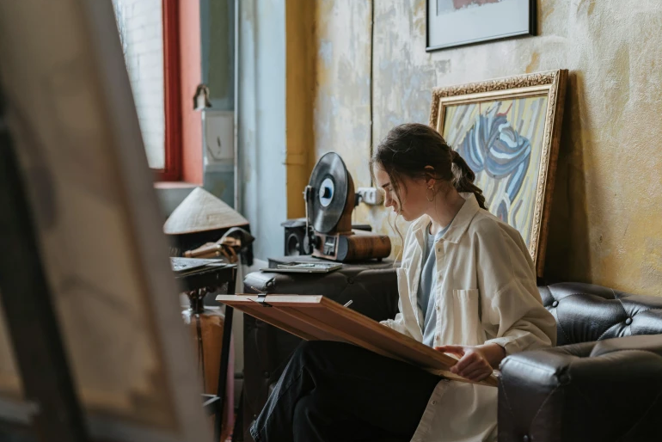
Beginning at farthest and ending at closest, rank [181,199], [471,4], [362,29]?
1. [181,199]
2. [362,29]
3. [471,4]

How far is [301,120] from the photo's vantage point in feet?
13.6

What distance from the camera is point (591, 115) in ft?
7.80

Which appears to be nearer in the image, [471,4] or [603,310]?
[603,310]

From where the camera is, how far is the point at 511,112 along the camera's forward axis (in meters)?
2.63

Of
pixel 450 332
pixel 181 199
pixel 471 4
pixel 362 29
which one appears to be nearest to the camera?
pixel 450 332

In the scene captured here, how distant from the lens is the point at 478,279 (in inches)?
76.1

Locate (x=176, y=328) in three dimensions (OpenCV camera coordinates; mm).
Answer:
(-92, 64, 427)

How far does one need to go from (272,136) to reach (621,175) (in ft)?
7.65

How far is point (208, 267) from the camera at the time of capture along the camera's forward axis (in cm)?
292

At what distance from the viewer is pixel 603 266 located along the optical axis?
236 cm

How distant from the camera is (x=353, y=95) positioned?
3.73 m

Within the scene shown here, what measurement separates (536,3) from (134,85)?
123 inches

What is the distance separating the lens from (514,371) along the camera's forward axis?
1.41 m

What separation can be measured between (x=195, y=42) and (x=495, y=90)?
98.2 inches

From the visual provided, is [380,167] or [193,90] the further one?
[193,90]

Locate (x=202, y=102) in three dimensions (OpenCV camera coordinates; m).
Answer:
(-0.81, -0.75, 4.53)

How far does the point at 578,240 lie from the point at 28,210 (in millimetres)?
2285

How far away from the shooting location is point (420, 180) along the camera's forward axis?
2.03 metres

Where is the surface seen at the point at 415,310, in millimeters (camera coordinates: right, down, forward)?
(259, 272, 2188)

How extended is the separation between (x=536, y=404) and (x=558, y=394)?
0.05 meters

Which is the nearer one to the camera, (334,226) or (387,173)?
(387,173)

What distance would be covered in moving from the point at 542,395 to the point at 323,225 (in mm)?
1817
